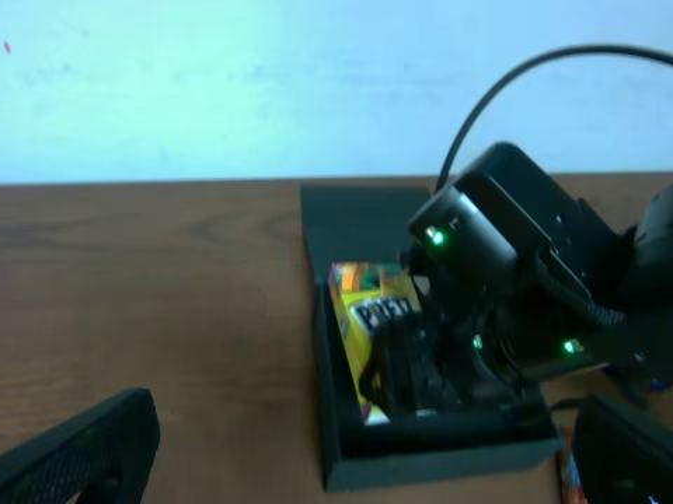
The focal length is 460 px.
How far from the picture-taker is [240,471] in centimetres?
41.3

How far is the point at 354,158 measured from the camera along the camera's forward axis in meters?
0.72

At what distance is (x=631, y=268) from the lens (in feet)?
0.59

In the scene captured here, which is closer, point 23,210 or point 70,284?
point 70,284

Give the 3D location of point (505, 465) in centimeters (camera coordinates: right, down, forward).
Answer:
(15.4, 19.5, 40.3)

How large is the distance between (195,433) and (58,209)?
1.190ft

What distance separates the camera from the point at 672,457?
6.3 centimetres

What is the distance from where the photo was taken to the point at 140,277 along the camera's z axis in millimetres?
543

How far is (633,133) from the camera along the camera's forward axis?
2.564ft

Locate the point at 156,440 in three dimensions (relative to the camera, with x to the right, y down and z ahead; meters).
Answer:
(-0.039, 0.041, 0.101)

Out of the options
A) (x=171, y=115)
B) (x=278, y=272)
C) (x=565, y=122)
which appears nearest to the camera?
(x=278, y=272)

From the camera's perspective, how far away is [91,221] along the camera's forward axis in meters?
0.59

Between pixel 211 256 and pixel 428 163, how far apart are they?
388 millimetres

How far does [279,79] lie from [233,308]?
0.31m

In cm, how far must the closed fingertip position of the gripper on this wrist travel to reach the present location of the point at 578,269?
15.6

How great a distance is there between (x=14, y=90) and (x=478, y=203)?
1.990 feet

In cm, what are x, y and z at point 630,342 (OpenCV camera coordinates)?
(11.9, 3.7, 17.7)

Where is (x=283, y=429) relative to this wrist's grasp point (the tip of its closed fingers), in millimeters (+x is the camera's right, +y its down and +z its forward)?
(-55, 137, 347)

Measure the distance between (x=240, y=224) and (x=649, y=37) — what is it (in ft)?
2.19

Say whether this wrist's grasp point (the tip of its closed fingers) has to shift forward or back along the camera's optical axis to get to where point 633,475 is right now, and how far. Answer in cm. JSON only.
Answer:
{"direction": "back", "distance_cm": 2.2}

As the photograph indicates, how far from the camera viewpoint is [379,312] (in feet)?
1.30

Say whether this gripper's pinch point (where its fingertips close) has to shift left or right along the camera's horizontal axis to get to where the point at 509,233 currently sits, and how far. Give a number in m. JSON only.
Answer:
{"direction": "right", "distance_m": 0.076}

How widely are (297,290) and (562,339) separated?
38.0 cm

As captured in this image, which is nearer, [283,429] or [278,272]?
[283,429]

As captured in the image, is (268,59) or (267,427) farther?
(268,59)

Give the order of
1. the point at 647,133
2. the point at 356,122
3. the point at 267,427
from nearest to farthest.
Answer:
the point at 267,427 < the point at 356,122 < the point at 647,133

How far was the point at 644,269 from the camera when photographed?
17.4 cm
